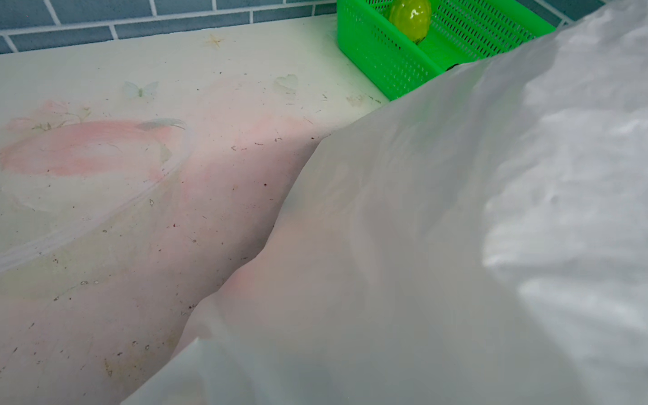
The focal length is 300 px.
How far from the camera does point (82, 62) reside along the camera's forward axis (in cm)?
39.8

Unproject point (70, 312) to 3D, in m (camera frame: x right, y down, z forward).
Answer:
(-0.210, 0.085, 0.241)

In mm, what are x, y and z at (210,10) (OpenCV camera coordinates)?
(-185, -290, 500)

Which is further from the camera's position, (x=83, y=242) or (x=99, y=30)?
(x=99, y=30)

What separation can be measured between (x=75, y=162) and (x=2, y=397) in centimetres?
20.7

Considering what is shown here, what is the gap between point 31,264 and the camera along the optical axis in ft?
0.839

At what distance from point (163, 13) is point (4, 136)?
0.879 feet

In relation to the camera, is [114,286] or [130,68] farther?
[130,68]

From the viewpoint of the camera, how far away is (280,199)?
337mm

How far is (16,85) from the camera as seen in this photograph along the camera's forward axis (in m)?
0.360

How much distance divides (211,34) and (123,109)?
0.636 ft

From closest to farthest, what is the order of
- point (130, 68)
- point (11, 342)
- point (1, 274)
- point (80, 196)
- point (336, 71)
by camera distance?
point (11, 342) → point (1, 274) → point (80, 196) → point (130, 68) → point (336, 71)

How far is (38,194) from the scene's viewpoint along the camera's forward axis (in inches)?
11.49

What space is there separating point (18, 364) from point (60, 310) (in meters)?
0.041

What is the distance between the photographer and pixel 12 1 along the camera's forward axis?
37.6 centimetres

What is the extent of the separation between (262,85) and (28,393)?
15.19 inches

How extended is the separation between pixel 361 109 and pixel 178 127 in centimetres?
24.7

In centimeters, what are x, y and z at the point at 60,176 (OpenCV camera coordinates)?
(-27.2, -2.5, 30.6)

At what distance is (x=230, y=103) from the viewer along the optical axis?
40.7 cm

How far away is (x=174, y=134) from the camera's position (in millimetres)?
361

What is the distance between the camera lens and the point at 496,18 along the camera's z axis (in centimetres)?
50.5

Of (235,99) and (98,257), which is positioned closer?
(98,257)

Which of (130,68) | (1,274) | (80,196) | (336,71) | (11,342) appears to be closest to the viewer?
(11,342)
